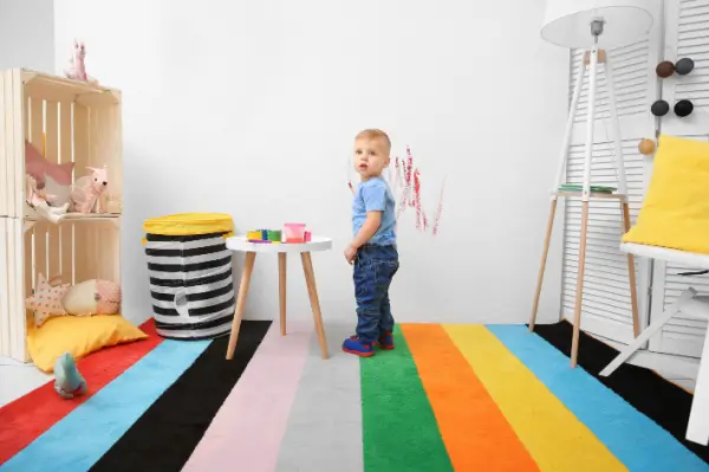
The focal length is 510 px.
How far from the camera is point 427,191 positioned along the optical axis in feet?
8.36

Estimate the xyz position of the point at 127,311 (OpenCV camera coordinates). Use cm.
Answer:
(-116, 39, 261)

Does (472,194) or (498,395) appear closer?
(498,395)

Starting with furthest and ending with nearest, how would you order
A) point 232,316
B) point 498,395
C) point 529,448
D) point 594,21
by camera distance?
point 232,316
point 594,21
point 498,395
point 529,448

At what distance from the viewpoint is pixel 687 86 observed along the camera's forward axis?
202 cm

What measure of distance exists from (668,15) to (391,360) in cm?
177

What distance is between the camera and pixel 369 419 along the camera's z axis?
145 centimetres

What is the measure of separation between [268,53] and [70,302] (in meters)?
1.45

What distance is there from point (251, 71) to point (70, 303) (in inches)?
52.8

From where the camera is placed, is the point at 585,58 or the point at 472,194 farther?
the point at 472,194

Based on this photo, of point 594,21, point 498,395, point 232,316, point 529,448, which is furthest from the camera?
point 232,316

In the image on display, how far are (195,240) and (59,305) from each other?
610 mm

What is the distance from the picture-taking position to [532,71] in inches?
98.9

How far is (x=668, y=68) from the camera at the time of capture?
2.00 meters

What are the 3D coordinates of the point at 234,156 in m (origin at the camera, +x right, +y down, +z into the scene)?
(-0.60, -0.39, 2.55)

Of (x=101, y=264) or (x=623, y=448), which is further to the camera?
(x=101, y=264)

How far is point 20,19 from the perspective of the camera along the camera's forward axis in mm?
2855

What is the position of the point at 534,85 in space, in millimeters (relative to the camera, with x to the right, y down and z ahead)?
(886, -738, 2516)

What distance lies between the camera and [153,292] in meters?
2.26

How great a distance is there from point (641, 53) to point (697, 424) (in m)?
1.57

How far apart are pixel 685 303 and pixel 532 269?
3.17ft

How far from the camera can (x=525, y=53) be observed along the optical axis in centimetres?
250

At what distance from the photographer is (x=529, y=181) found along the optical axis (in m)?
2.55
